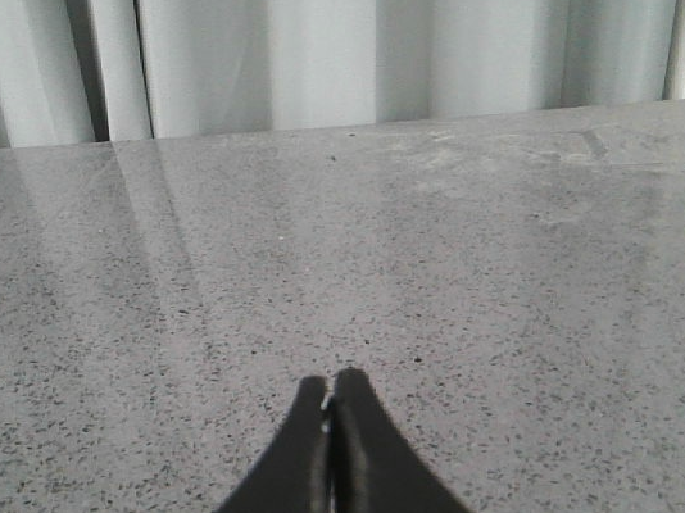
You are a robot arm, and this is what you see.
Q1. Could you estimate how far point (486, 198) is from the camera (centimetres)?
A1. Close to 44.7 centimetres.

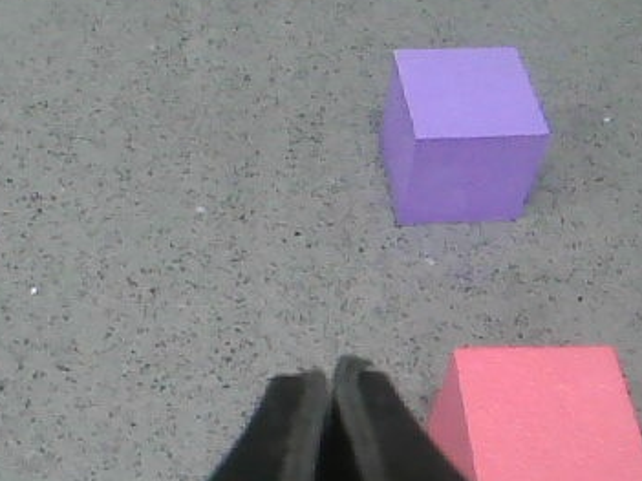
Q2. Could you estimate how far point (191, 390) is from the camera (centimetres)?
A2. Close to 37.1 centimetres.

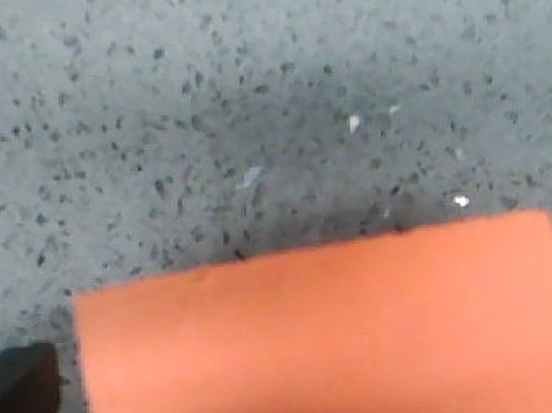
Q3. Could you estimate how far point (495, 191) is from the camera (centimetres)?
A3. Close to 16.4 centimetres.

